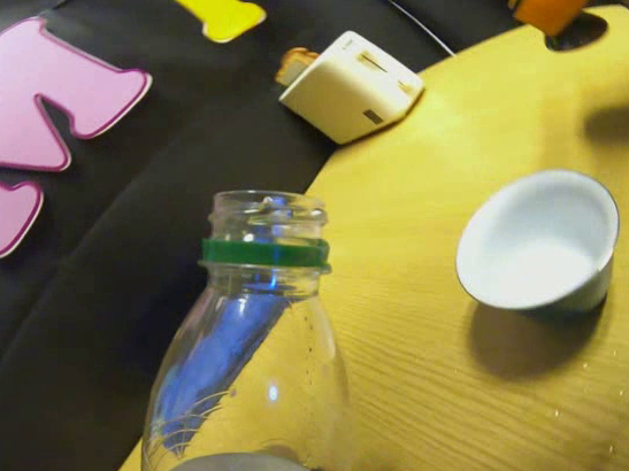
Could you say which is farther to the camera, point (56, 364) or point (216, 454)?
point (56, 364)

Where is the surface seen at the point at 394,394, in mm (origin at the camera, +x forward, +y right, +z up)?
(205, 55, -109)

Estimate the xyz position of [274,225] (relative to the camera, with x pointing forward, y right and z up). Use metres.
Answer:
(0.087, -0.009, 0.003)

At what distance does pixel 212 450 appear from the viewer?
0.07m

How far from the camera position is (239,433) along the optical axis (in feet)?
0.23

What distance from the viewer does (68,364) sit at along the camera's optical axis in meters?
0.34

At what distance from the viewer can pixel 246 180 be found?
19.41 inches

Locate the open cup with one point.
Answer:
(538, 245)

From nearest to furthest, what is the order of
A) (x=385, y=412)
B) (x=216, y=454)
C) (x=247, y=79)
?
(x=216, y=454) → (x=385, y=412) → (x=247, y=79)

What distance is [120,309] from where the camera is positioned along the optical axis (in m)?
0.38

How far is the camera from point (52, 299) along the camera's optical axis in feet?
1.09

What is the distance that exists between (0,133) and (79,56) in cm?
15.6

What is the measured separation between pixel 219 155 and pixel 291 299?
0.43 m

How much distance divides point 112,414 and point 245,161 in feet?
1.41

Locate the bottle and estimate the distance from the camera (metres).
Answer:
(247, 429), 0.072 metres

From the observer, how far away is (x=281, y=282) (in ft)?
0.28

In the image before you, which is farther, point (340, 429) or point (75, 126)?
point (75, 126)

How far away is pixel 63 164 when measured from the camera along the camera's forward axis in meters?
0.35

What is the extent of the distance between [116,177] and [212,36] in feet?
0.98
